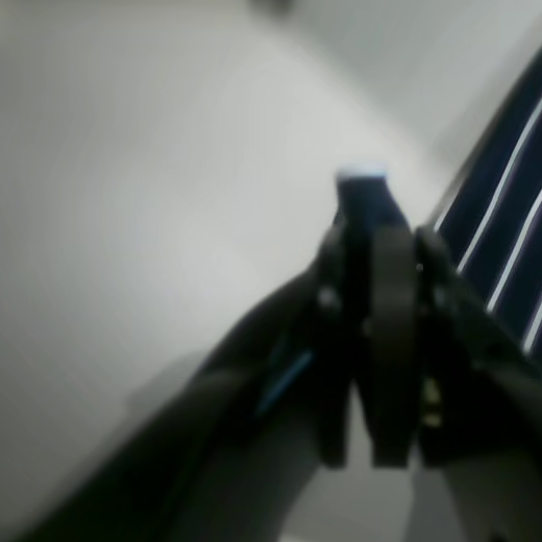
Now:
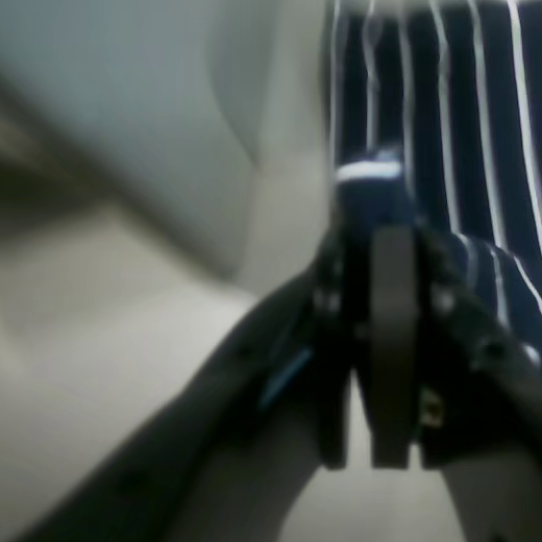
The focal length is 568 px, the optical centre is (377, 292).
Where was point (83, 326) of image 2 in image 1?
[60, 25]
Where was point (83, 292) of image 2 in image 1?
out of view
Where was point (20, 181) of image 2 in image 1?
out of view
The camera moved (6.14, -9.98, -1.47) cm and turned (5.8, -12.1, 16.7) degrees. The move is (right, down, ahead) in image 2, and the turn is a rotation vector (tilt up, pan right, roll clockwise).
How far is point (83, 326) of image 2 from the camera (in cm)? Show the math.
In image 1: (60, 25)
Lens distortion: small
With the camera's turn undone = (60, 25) rotated by (-5.8, 12.1, -16.7) degrees = (163, 185)
Shift in y = 185 - 326 = -141 px
Pixels from centre = 185 - 292 = -107 px
Depth = (focal length · move down - pixels from centre · move ahead) / shift = (568 · (-9.98) - (-107) · (-1.47)) / (-141) = (-5668.64 - 157.29) / (-141) = -5825.93 / (-141) = 41.3 cm
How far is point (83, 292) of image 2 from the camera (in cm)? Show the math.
In image 1: out of view, so can't triangulate
Depth ≈ 42.1 cm
